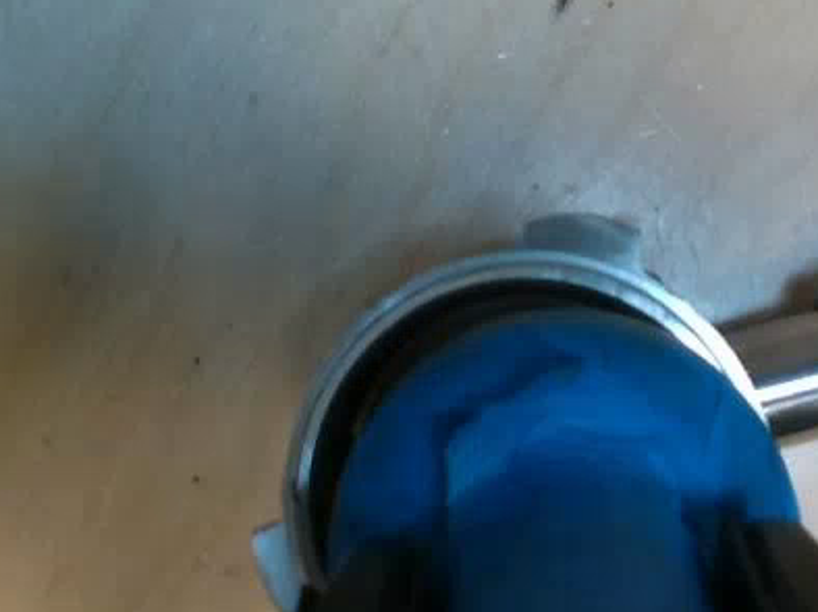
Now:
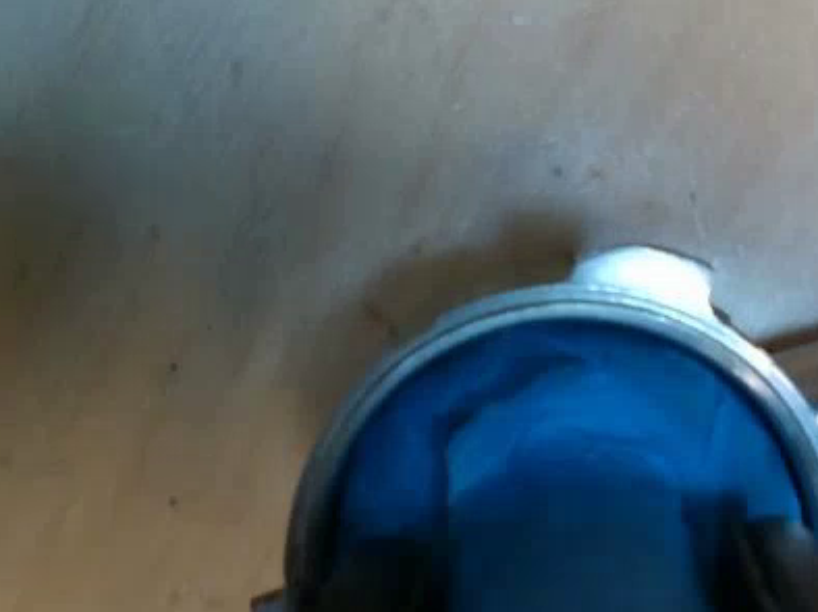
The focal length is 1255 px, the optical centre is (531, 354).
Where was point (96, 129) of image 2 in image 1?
[131, 154]
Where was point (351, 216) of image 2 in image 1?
[353, 229]
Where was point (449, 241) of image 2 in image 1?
[439, 251]
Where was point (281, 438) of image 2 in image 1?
[291, 425]
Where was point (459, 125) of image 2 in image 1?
[448, 149]
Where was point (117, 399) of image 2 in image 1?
[148, 390]
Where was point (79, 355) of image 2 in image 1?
[115, 352]
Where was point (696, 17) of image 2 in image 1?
[656, 54]
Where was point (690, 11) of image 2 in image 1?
[651, 48]
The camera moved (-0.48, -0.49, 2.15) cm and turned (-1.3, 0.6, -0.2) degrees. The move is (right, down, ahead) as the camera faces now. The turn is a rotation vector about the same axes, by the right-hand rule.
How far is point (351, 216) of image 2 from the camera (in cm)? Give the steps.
Match in image 1: (353, 229)
Lens distortion: small
With the camera's turn undone = (353, 229) rotated by (1.3, -0.6, 0.2) degrees = (340, 199)
Parallax in y = 199 - 216 = -17 px
Pixels from centre = 199 - 354 = -155 px
Depth = (focal length × move down - pixels from centre × move ahead) / parallax = (1255 × (-0.49) - (-155) × 2.15) / (-17) = (-614.95 - (-333.25)) / (-17) = -281.7 / (-17) = 16.6 cm
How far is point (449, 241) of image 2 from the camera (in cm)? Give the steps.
Match in image 1: (439, 251)
Lens distortion: small
With the camera's turn undone = (439, 251) rotated by (1.3, -0.6, 0.2) degrees = (426, 222)
Parallax in x = 426 - 449 = -23 px
Pixels from centre = 426 - 531 = -105 px
Depth = (focal length × move right - pixels from centre × move ahead) / parallax = (1255 × (-0.48) - (-105) × 2.15) / (-23) = (-602.4 - (-225.75)) / (-23) = -376.65 / (-23) = 16.4 cm
